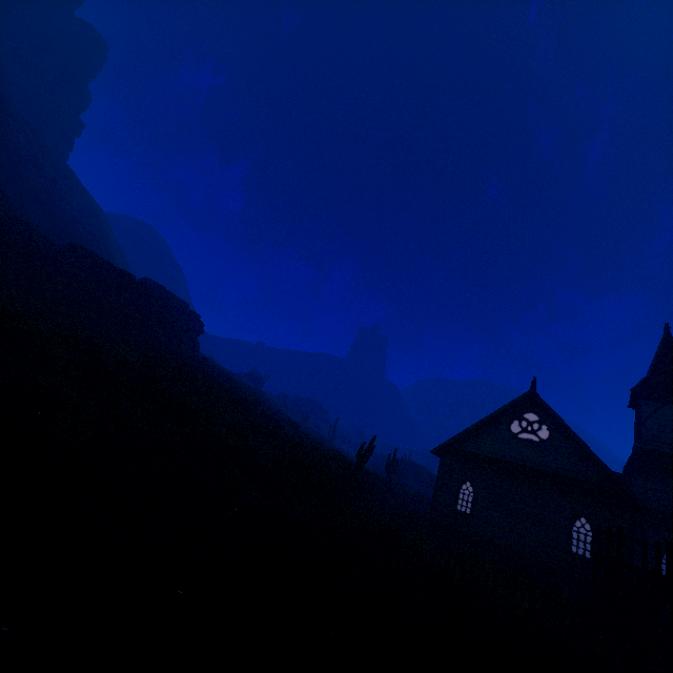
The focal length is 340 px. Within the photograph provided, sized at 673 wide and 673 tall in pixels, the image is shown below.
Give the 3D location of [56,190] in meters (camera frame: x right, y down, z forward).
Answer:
(-38.65, -20.09, 46.41)

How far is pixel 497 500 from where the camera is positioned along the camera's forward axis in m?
20.4

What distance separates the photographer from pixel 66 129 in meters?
55.3

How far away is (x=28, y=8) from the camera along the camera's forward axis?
51625mm

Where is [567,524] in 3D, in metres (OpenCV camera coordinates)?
(12.45, 10.13, 18.16)

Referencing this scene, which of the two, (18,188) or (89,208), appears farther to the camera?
(89,208)

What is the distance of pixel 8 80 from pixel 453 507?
79.3 metres

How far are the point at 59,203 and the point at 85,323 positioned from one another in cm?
3525

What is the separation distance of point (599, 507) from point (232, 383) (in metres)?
35.0

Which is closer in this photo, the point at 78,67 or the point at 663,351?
the point at 663,351

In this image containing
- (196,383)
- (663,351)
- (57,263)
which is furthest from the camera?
(57,263)

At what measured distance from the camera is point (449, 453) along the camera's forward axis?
22797mm

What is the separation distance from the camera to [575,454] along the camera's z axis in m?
19.3

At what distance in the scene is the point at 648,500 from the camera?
21.1 metres

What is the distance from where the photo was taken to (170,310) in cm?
3797

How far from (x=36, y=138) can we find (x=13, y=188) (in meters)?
14.5

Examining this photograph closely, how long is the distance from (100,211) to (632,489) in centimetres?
7752

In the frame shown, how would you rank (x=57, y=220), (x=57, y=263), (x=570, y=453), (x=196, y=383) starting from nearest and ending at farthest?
1. (x=570, y=453)
2. (x=196, y=383)
3. (x=57, y=263)
4. (x=57, y=220)

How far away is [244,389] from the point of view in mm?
42188

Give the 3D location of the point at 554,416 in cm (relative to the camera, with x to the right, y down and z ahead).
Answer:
(1299, 479, 2003)

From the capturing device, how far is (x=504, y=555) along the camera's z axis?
62.7 feet

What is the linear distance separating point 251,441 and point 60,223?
4395 cm

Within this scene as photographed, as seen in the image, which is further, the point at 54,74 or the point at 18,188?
the point at 54,74
